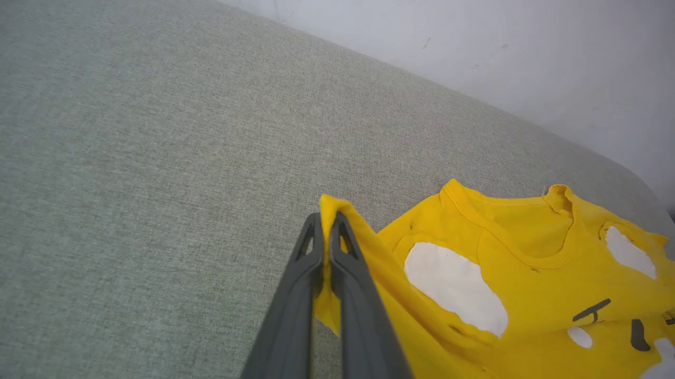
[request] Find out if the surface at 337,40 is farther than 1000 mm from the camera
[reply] no
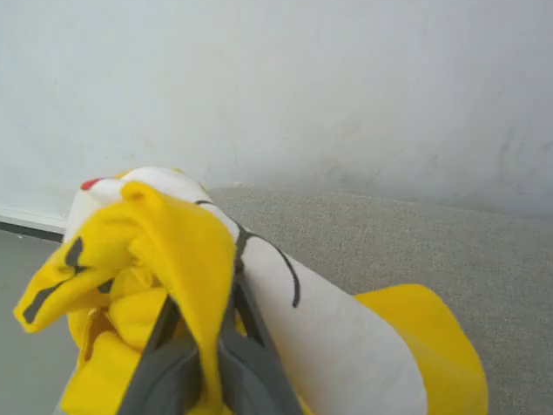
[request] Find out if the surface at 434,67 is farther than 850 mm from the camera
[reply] no
